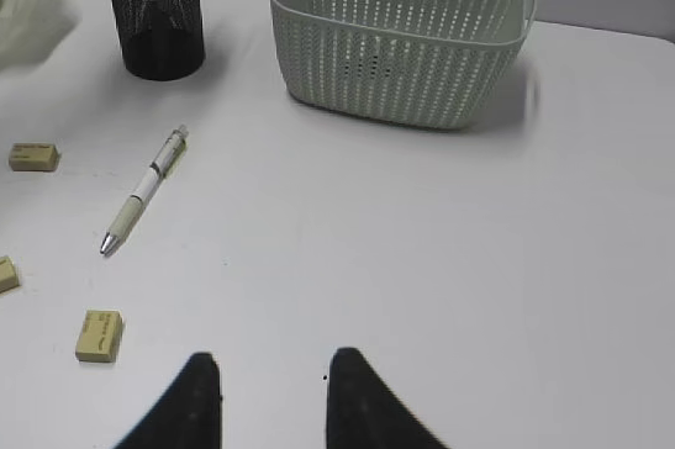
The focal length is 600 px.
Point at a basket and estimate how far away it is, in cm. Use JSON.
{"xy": [404, 56], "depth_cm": 44.8}
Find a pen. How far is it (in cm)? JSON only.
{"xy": [143, 189], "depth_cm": 44.8}
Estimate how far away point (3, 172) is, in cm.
46.1
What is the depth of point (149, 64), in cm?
52.7
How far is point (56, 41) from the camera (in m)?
0.57
